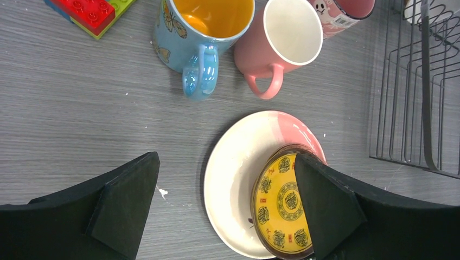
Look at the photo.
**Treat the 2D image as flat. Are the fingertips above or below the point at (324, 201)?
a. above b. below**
a

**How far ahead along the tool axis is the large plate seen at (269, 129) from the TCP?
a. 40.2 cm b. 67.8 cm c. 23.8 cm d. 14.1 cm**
d

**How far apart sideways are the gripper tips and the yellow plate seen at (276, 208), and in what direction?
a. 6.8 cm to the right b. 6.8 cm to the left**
a

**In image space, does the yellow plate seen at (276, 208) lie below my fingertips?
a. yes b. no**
a

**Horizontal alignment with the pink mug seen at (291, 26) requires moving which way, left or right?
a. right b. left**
a

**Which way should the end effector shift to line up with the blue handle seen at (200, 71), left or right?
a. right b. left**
b

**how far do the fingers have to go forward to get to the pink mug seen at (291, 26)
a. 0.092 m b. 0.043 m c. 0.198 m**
c

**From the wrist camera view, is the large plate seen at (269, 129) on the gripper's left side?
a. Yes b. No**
b

